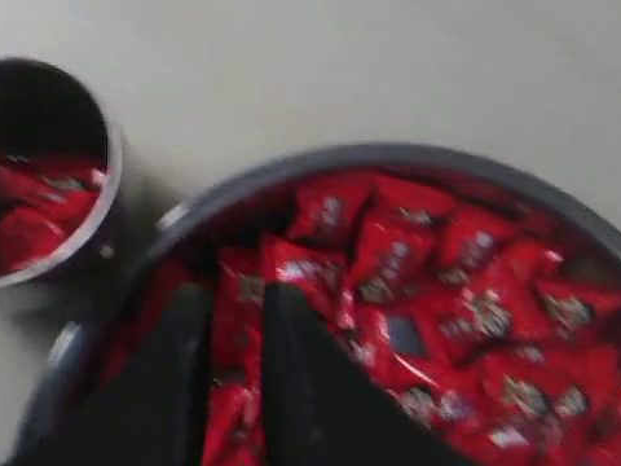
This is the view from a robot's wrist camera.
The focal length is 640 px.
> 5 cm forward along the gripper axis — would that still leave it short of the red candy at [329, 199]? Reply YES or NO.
YES
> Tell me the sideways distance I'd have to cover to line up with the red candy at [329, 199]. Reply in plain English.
Compared with the fingertips, the red candy at [329, 199] sits off to the side by 1.3 in right.
